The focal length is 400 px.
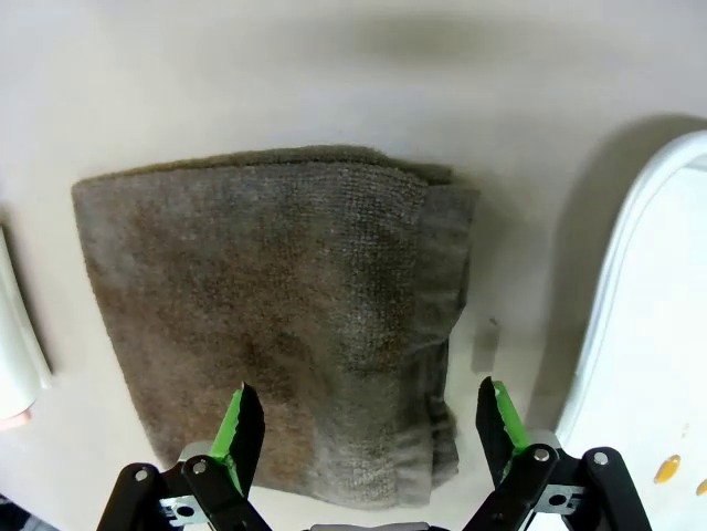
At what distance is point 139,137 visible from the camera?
0.449 ft

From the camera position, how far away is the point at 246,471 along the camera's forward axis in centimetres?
11.9

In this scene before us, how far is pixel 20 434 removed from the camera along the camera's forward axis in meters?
0.26

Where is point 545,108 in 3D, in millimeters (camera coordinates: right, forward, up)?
(62, 114, 53)

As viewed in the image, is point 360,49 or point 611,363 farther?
point 611,363

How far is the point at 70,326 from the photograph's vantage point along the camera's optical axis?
0.607 feet

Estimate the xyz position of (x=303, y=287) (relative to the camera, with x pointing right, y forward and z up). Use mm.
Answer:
(-17, 140, -5)

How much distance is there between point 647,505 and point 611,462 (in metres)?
0.18

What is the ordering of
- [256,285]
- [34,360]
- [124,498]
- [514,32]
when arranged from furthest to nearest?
[34,360] → [256,285] → [514,32] → [124,498]

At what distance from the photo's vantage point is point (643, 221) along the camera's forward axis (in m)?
0.12

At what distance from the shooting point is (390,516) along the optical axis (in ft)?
0.67

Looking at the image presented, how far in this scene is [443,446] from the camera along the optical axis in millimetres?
164

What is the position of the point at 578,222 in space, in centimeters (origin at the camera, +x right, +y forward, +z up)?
(7.9, 12.6, 1.8)

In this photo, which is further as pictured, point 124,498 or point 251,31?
point 251,31

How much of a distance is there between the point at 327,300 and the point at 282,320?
2.1 centimetres

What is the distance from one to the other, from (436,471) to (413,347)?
68mm

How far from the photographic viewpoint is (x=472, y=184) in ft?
0.42

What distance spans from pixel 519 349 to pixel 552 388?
2.8 centimetres

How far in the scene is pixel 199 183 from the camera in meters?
0.13

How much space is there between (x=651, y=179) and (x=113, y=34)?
7.73 inches

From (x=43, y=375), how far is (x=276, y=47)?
0.761 feet

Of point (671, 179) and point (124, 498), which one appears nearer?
point (124, 498)

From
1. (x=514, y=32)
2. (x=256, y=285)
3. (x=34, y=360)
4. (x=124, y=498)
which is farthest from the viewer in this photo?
(x=34, y=360)
